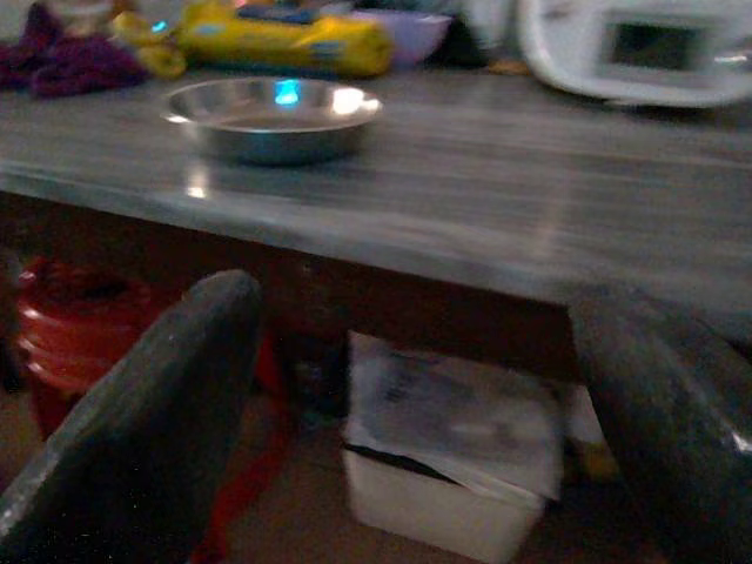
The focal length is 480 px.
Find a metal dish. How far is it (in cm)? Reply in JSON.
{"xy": [252, 120], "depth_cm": 38.3}
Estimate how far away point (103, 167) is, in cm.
30.7
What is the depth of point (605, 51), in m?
0.524
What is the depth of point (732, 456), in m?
0.058
